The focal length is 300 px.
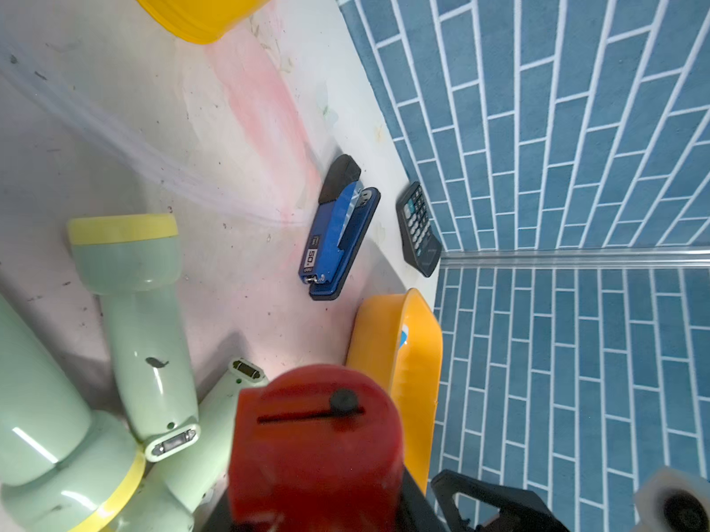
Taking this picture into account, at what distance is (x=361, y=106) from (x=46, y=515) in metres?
0.441

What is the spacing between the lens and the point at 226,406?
0.182m

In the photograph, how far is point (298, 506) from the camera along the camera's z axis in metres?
0.057

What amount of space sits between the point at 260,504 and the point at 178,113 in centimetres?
21.0

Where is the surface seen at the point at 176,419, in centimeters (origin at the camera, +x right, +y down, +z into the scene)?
(-9.7, 7.8, 14.7)

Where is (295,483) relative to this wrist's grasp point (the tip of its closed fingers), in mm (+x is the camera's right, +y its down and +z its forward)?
(-1, -15, -34)

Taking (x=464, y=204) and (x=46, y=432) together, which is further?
(x=464, y=204)

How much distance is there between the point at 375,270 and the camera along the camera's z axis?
464 millimetres

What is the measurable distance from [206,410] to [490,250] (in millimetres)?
756

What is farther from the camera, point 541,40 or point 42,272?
point 541,40

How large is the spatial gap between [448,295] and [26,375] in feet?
2.672

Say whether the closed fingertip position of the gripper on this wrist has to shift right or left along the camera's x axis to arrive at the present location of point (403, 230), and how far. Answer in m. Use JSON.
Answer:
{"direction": "right", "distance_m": 0.092}

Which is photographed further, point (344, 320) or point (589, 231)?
point (589, 231)

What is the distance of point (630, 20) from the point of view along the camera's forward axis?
361 millimetres

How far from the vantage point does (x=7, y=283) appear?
114 mm

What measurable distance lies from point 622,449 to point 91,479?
797 mm

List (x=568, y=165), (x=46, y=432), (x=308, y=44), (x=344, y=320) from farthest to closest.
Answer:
1. (x=568, y=165)
2. (x=344, y=320)
3. (x=308, y=44)
4. (x=46, y=432)

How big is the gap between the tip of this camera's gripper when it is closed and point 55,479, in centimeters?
11.0

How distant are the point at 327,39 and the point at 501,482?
0.793 m

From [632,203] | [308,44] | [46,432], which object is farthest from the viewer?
[632,203]

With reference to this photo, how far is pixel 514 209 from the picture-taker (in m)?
0.644

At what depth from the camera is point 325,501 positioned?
0.058 metres

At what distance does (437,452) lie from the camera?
704 millimetres

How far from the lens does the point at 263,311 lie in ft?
0.830

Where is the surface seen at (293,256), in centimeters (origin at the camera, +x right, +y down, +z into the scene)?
(-6.2, -0.8, 29.0)

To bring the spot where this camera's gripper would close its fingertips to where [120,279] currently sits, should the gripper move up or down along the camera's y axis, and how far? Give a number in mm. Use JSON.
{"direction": "up", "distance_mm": 50}

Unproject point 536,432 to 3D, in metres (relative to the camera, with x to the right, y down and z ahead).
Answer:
(0.370, 0.324, 0.643)
